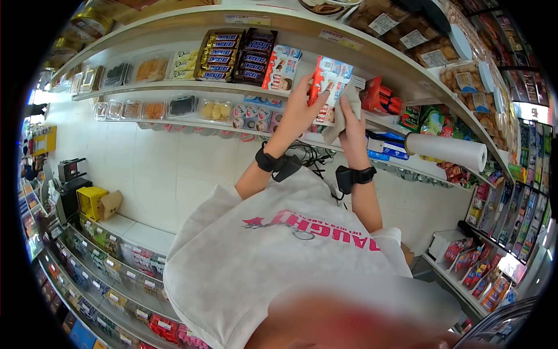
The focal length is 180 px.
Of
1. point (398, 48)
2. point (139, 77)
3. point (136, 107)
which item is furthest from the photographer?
point (136, 107)

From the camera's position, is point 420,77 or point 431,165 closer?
point 420,77

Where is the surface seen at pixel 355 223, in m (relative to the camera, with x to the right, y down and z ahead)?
(0.141, 0.099, 0.370)

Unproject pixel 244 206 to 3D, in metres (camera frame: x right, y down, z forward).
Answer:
(-0.089, 0.053, 0.330)

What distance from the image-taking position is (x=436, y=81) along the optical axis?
0.321 metres

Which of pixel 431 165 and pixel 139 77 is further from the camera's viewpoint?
pixel 431 165

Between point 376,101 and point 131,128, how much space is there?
82.49 inches

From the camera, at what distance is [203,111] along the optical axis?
34.46 inches

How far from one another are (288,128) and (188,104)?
2.895 feet

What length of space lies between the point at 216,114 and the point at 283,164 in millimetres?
717

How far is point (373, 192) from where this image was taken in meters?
0.414

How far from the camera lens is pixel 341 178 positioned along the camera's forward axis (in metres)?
0.409

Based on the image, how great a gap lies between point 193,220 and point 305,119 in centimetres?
26.9

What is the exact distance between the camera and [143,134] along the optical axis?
4.139ft

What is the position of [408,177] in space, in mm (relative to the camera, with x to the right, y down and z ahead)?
(1149, -15, 1482)

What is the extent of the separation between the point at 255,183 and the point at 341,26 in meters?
0.416

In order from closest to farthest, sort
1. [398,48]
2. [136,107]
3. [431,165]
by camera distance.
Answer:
[398,48] < [136,107] < [431,165]

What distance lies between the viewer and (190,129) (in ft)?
4.468

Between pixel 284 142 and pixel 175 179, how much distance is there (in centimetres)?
159.5

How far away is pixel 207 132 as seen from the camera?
1.186 meters

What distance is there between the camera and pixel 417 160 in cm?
116.4

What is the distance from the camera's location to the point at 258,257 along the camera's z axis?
21.4cm
